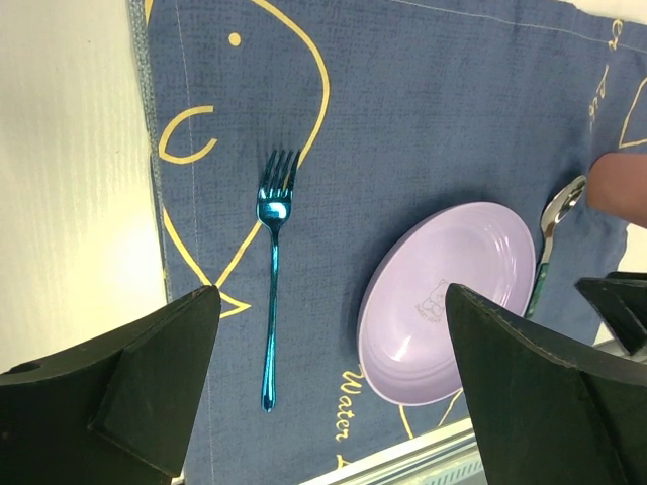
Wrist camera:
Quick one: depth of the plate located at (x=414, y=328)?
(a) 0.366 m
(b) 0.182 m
a
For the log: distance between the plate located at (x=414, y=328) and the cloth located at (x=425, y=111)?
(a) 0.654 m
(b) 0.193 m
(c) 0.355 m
b
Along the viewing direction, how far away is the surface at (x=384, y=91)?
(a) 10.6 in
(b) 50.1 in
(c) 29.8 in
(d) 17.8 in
a
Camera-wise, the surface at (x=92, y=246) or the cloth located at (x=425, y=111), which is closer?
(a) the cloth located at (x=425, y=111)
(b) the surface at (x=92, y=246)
b
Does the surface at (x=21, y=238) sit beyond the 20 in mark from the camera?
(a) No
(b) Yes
a
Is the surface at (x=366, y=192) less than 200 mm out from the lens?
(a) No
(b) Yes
a
